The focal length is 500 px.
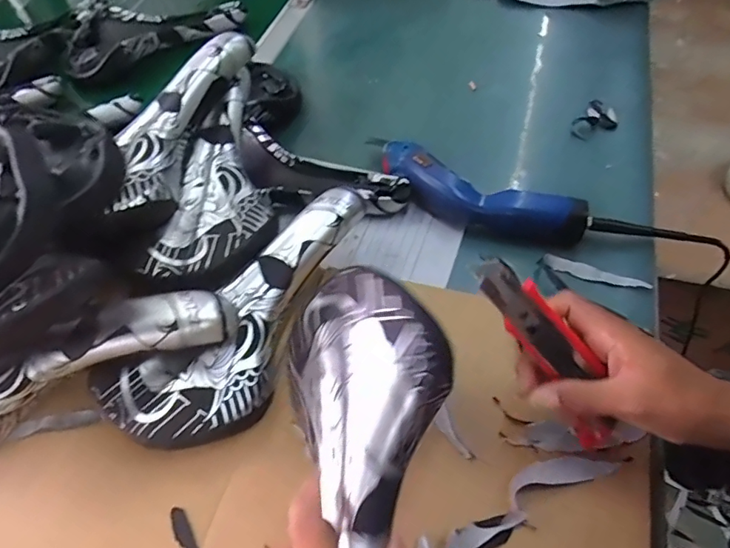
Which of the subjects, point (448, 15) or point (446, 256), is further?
point (448, 15)

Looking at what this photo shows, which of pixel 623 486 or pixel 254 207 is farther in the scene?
pixel 254 207

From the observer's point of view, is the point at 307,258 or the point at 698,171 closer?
the point at 307,258

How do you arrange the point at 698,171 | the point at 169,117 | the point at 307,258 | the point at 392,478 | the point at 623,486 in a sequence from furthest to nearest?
the point at 698,171 > the point at 169,117 > the point at 307,258 > the point at 623,486 > the point at 392,478

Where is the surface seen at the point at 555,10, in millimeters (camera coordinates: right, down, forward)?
(292, -404, 755)

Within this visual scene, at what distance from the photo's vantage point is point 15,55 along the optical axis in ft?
2.349

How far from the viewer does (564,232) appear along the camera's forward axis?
48.0cm

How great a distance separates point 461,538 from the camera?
0.337 metres

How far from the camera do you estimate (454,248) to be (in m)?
0.497

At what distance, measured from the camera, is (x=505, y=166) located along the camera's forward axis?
0.884m

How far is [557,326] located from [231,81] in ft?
1.328

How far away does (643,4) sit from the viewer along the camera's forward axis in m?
0.764

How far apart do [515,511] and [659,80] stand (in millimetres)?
956

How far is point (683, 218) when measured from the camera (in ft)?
2.381

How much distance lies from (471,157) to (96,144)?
638 mm

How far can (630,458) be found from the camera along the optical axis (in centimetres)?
35.6

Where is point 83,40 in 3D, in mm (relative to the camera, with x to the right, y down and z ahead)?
(-409, -340, 760)

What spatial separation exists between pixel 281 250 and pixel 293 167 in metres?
0.141

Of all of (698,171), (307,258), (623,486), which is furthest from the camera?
(698,171)

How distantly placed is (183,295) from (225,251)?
2.26 inches

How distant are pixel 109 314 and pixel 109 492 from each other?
0.426 ft

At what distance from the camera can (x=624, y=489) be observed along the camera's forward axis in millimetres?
341

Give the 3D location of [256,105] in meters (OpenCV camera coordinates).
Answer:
(-0.124, -0.193, 0.587)
